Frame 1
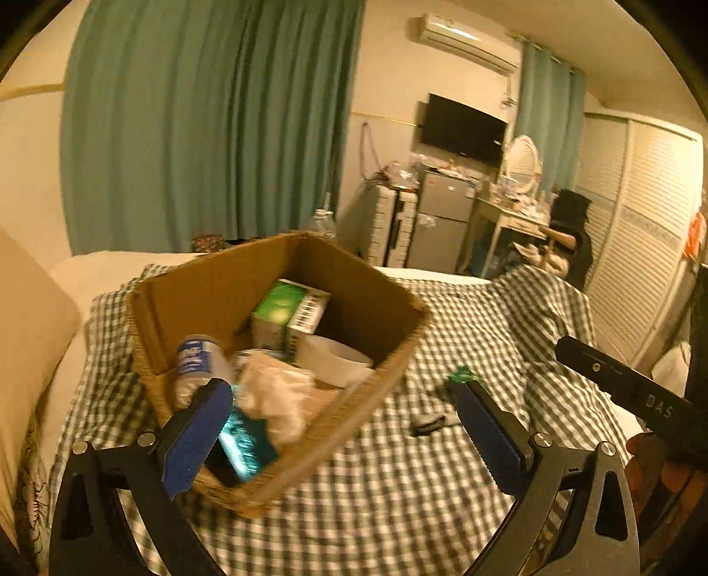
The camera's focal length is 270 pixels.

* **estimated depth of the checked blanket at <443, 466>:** 27 centimeters.
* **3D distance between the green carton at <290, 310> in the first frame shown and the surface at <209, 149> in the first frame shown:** 185 centimeters.
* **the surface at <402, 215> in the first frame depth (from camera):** 178 centimeters.
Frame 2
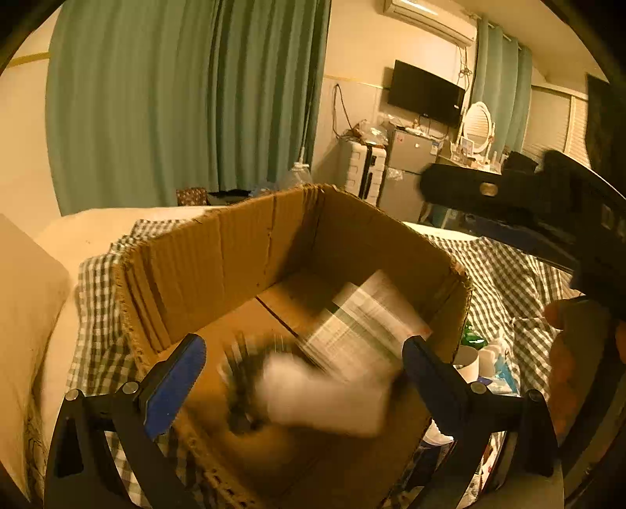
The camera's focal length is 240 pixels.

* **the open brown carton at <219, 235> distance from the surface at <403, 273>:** 21 centimeters.
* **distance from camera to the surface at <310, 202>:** 30 centimeters.
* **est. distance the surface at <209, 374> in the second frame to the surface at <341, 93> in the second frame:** 210 centimeters.
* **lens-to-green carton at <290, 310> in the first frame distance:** 34 centimeters.
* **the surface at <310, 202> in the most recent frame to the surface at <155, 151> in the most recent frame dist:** 121 centimeters.
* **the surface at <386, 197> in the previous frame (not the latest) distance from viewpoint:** 171 centimeters.
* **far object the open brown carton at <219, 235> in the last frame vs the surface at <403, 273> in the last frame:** The surface at <403, 273> in the last frame.
